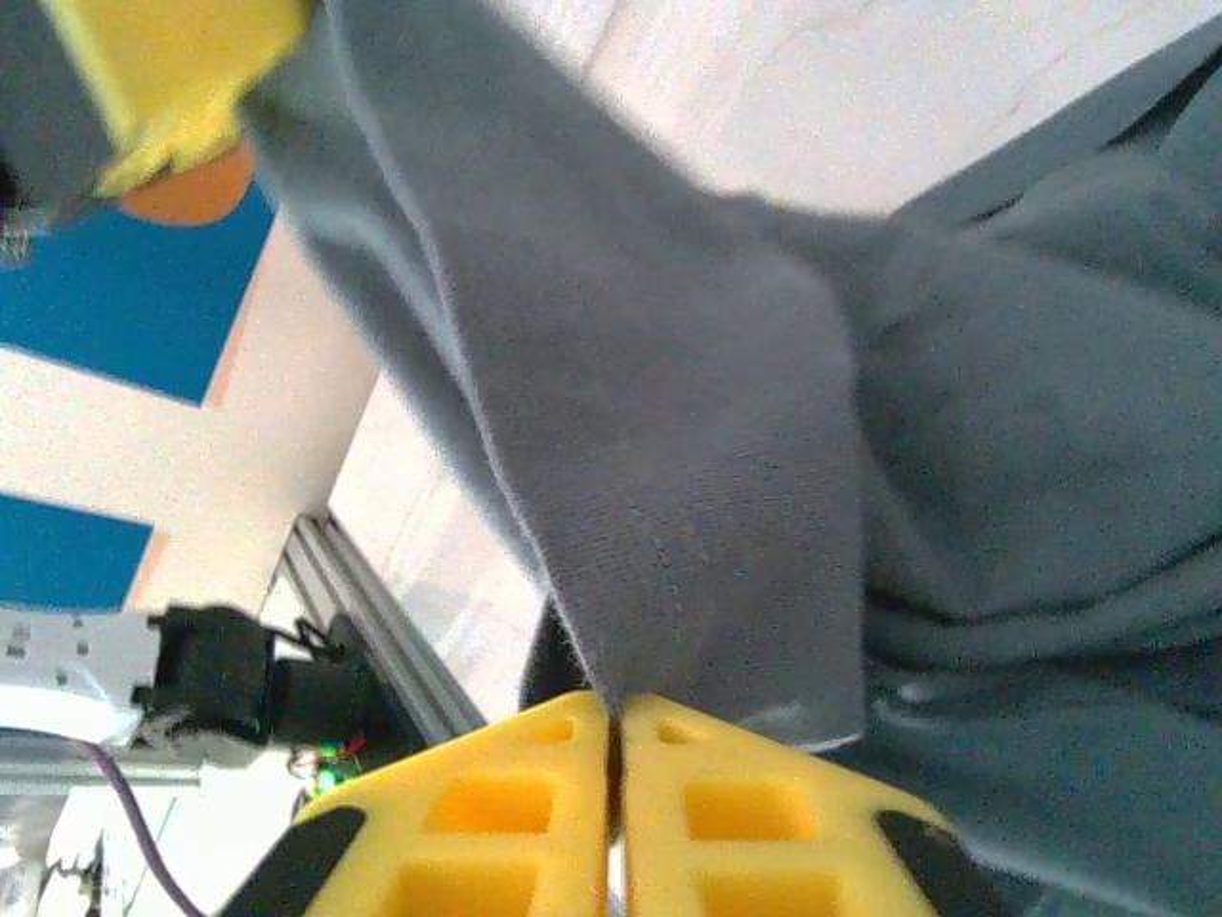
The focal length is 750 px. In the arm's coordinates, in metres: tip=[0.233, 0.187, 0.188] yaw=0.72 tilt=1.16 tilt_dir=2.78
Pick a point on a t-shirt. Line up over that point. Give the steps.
T-shirt: pixel (669, 440)
Where the gripper would land: (1033, 781)
Offset right in the picture: about 0.002 m
Offset up in the picture: about 0.043 m
Picture right, in the arm's axes = (cos(yaw), sin(yaw)) = (cos(0.72), sin(0.72)) = (0.752, 0.659)
Picture up, in the arm's axes = (-sin(yaw), cos(yaw)) = (-0.659, 0.752)
Move = offset right * picture right + offset up * picture up = 0.002 * (0.752, 0.659) + 0.043 * (-0.659, 0.752) = (-0.027, 0.034) m
New position = tip + move = (0.233, 0.187) + (-0.027, 0.034) = (0.206, 0.221) m
Distance to move = sqrt((-0.027)^2 + 0.034^2) = 0.043 m
Already lined up (within 0.02 m)? 0.043 >= 0.02, so no
